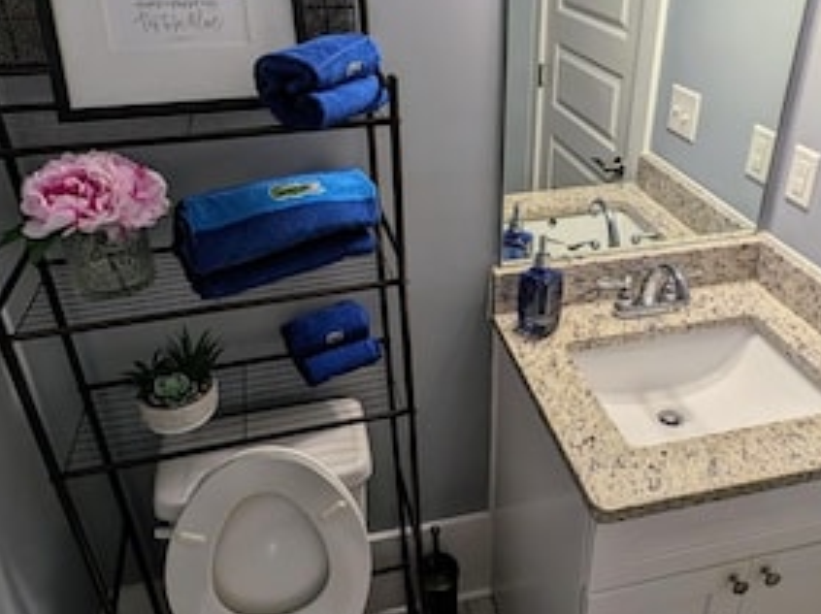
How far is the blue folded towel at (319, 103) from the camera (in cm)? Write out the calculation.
Opposite edges: (272, 116), (387, 88)
Physical size ≈ 16.1 cm
Apparent size = √((387 − 272)² + (116 − 88)²) = 118 px
Focal length ≈ 710 px
Depth = focal length × physical size / apparent size = 710 × 16.1 / 118 = 96.9 cm
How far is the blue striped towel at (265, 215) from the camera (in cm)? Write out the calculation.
Opposite edges: (176, 241), (377, 189)
Physical size ≈ 30.4 cm
Apparent size = √((377 − 176)² + (241 − 189)²) = 208 px
Depth = focal length × physical size / apparent size = 710 × 30.4 / 208 = 103.8 cm
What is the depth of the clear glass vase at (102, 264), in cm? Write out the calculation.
Opposite edges: (64, 258), (155, 259)
Physical size ≈ 13.5 cm
Apparent size = √((155 − 64)² + (259 − 258)²) = 91 px
Depth = focal length × physical size / apparent size = 710 × 13.5 / 91 = 105.3 cm
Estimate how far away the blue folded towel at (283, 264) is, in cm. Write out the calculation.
Opposite edges: (193, 291), (377, 239)
Physical size ≈ 29.2 cm
Apparent size = √((377 − 193)² + (291 − 239)²) = 191 px
Depth = focal length × physical size / apparent size = 710 × 29.2 / 191 = 108.5 cm
